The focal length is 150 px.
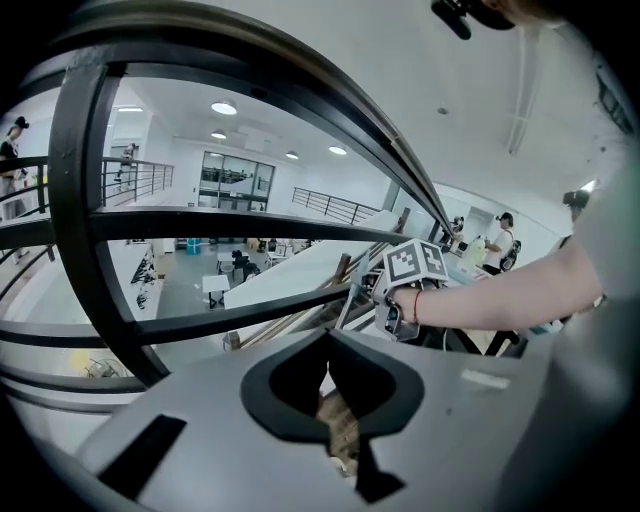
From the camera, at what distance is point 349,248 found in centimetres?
320.6

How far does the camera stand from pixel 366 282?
0.971 ft

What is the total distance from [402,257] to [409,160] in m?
0.26

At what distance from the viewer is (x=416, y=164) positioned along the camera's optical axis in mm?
332

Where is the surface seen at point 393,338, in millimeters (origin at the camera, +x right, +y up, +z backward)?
(127, -151, -237)

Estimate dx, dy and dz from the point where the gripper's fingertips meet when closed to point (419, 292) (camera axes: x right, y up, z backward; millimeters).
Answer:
(147, -7, -104)

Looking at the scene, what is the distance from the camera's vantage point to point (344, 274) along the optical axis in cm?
308.3

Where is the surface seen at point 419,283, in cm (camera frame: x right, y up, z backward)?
(16.0, -4.8, -22.3)

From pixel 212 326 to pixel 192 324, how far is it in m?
0.03

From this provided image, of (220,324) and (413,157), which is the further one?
(413,157)

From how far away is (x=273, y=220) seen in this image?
0.625 ft

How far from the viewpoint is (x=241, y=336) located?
203.2cm

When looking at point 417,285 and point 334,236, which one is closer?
point 417,285

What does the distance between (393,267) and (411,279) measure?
1.48 inches

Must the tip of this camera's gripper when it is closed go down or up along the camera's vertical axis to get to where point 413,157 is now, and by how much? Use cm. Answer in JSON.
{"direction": "up", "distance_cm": 29.9}

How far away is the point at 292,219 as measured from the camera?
211mm

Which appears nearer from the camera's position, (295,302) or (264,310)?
(264,310)

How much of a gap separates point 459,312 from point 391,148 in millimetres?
311

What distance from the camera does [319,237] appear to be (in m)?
0.26

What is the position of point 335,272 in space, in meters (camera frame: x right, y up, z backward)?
(0.263, -0.366, -3.078)

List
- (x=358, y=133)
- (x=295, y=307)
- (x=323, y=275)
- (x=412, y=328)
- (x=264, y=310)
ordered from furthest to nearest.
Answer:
(x=323, y=275), (x=295, y=307), (x=264, y=310), (x=412, y=328), (x=358, y=133)

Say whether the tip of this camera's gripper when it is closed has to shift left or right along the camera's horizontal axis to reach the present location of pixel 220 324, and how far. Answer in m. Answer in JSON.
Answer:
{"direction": "left", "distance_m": 0.184}

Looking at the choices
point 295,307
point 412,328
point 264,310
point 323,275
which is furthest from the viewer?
point 323,275

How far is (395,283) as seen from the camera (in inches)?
8.60

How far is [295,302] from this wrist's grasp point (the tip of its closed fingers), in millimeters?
227

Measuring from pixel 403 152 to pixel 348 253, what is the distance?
296.9 centimetres

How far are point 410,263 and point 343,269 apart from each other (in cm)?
276.9
